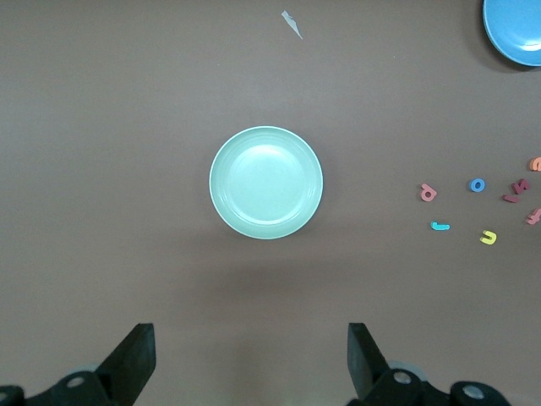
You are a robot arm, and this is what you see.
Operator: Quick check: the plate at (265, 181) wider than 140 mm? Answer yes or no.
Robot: yes
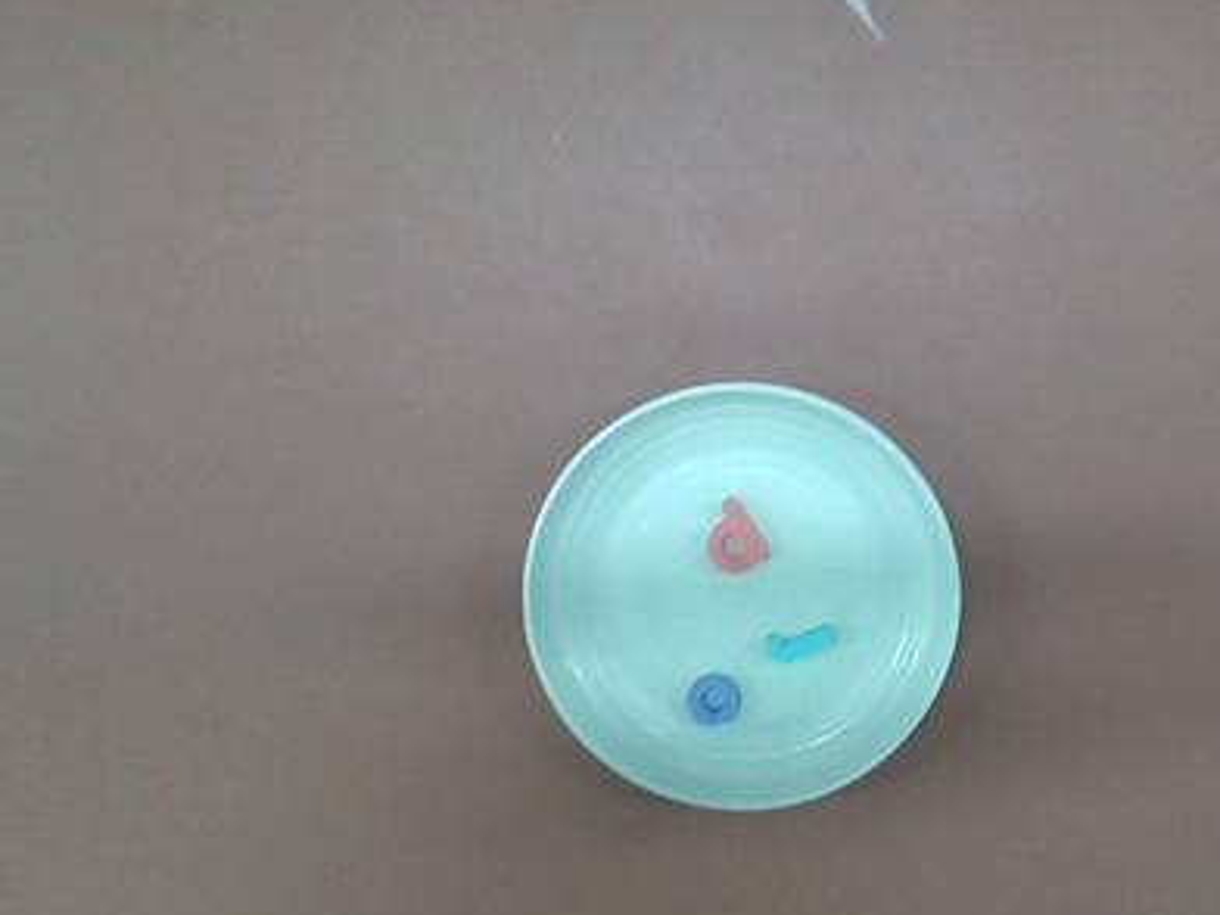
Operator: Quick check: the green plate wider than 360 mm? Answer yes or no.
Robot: no
